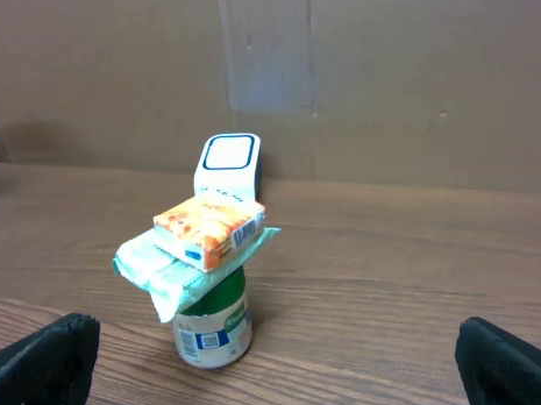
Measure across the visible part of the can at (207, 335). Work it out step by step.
Real size ≈ 6.8 cm
Edge pixels: (180, 356), (246, 306)
Size in the image = sqrt((246 - 180)^2 + (356 - 306)^2) = 83 px
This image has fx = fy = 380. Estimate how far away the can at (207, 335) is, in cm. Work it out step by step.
Distance from the camera = focal length * real size / size in the image = 380 * 6.8 / 83 = 31.1 cm
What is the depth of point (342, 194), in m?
0.596
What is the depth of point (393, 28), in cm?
52.1
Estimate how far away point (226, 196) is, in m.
0.312
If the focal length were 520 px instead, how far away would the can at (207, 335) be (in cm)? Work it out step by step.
Distance from the camera = focal length * real size / size in the image = 520 * 6.8 / 83 = 42.6 cm
